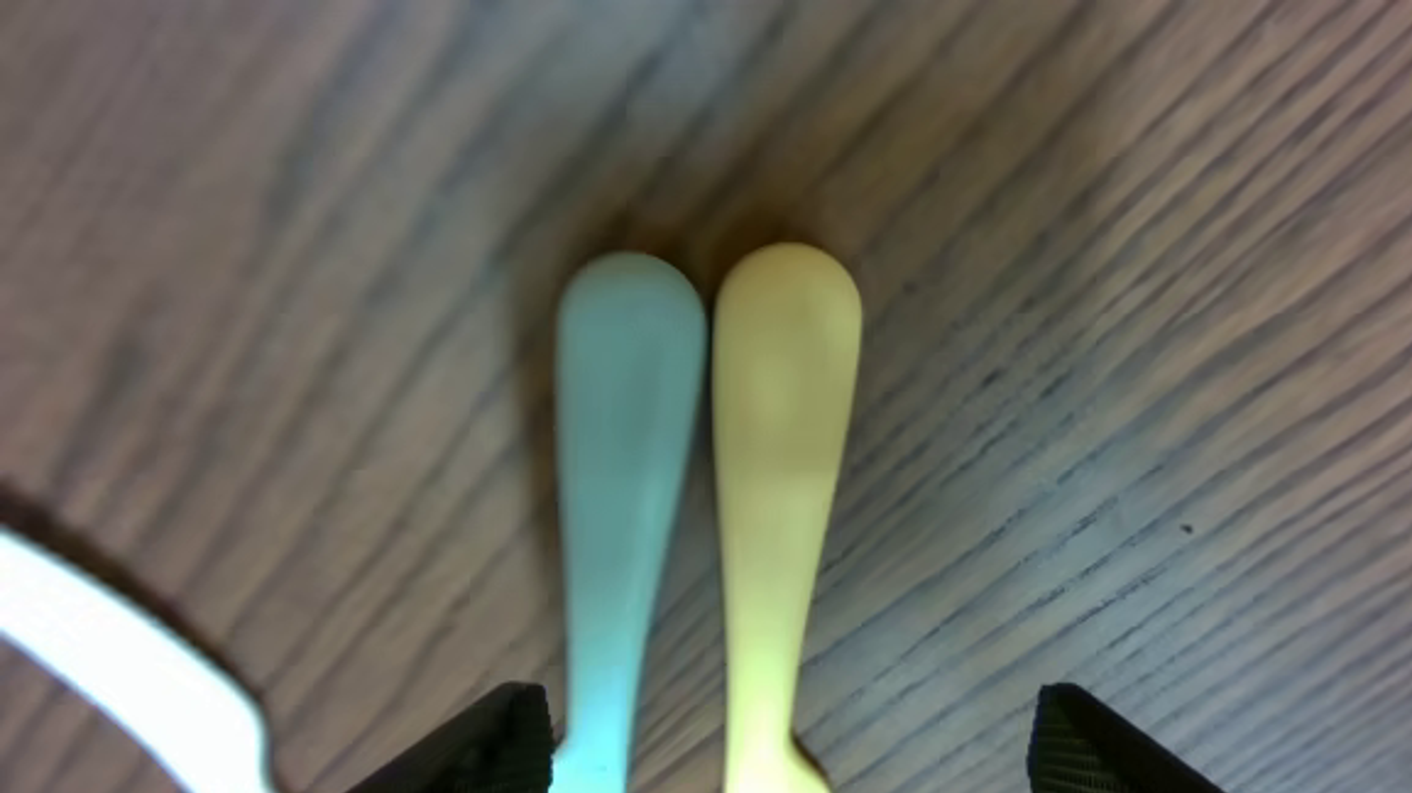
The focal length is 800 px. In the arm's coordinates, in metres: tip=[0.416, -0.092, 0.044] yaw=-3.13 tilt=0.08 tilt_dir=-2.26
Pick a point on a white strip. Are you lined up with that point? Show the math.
White strip: pixel (101, 644)
Where the gripper would land: (764, 552)
Offset right in the image ≈ -0.121 m
Offset up in the image ≈ -0.021 m
Image right, in the arm's axes = (cos(yaw), sin(yaw)) = (cos(-3.13), sin(-3.13)) = (-1.000, -0.012)
Image up, in the arm's axes = (-sin(yaw), cos(yaw)) = (0.012, -1.000)
Move = offset right · image right + offset up · image up = -0.121 · (-1.000, -0.012) + (-0.021) · (0.012, -1.000) = (0.121, 0.022) m
Goal = tip + move = (0.416, -0.092) + (0.121, 0.022) = (0.537, -0.070) m
Distance to move = √(0.121² + 0.022²) = 0.123 m
Lined up (within 0.02 m)? 0.123 ≥ 0.02, so no
